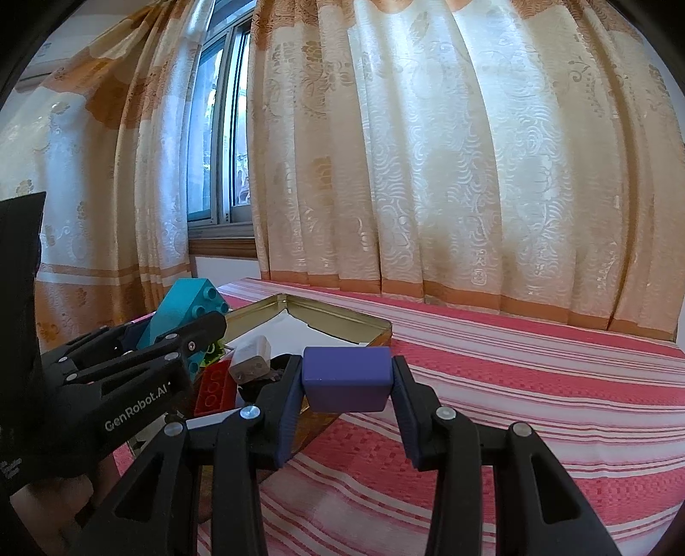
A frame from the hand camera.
[request] What depth does the camera see the purple block at <347, 378> at?
[reply] The purple block at <347, 378> sits about 10.4 centimetres away.
[request] Relative to the camera, is the striped cloth at <535, 406> farther off than the point at <412, 124>?
[reply] no
[request] Let me know the depth of the white plug adapter at <253, 359>.
[reply] Somewhere near 22.1 centimetres.
[request] Say the depth of the point at <205, 447>.
[reply] About 6.2 centimetres.
[request] what is distance of the point at <335, 444> to the camera
[reply] It's 19.6 centimetres away.
[request] Need depth of the point at <260, 234> from the camera.
[reply] It's roughly 64.7 centimetres from the lens.
[request] Where along the depth axis is the point at <531, 233>, counting from the camera?
[reply] About 37.1 centimetres from the camera.
[request] Camera distance of the point at <429, 437>?
[reply] The camera is 6.8 centimetres from the point at <429, 437>.
